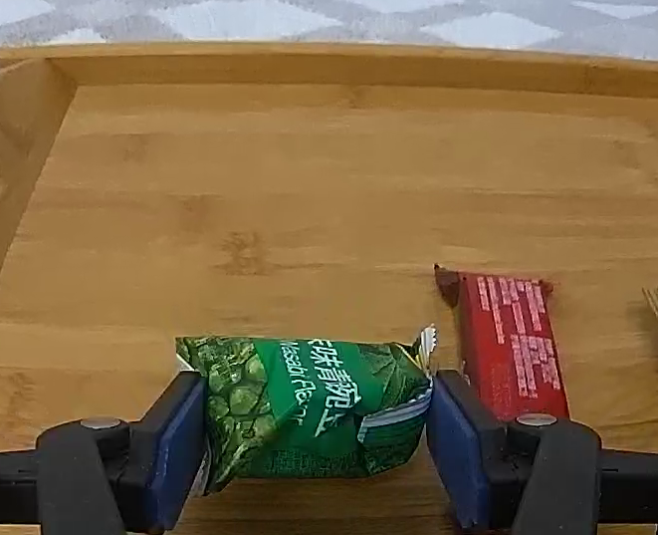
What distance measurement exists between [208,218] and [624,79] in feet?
0.71

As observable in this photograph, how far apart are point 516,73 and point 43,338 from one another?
23.8 cm

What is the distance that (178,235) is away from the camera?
248 mm

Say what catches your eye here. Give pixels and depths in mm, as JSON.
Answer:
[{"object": "wooden tray", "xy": [29, 198], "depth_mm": 258}, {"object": "green snack pack", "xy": [308, 402], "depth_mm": 140}, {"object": "brown bar", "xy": [512, 343], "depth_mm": 196}]

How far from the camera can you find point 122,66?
31.8cm

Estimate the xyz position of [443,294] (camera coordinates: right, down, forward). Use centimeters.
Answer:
(3.6, 0.9, 23.1)

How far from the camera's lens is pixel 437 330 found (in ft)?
0.73

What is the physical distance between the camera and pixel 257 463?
139 mm

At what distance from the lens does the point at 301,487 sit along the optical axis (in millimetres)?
176

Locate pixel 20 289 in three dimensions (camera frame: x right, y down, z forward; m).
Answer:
(-0.099, 0.008, 0.224)

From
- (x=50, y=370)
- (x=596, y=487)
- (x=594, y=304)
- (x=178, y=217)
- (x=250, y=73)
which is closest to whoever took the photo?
(x=596, y=487)

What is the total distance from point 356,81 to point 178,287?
14.6 cm

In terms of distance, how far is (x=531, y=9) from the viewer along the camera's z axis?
0.49 metres

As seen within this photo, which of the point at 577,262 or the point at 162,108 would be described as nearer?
the point at 577,262

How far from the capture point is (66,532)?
74mm

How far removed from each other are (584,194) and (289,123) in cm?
12.4

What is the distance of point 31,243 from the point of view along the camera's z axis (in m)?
0.24

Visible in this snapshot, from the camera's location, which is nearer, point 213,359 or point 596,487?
point 596,487
